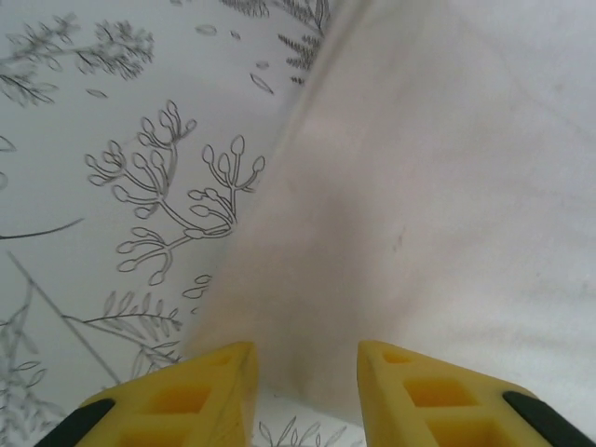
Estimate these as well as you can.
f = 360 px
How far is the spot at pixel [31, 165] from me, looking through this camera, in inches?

~4.1 in

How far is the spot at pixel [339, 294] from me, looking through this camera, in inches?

~4.5 in

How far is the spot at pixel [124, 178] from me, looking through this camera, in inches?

~4.2 in

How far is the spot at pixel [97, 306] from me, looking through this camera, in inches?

~4.1 in

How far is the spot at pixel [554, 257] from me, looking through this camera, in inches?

~4.9 in

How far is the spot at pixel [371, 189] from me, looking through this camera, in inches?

~4.6 in

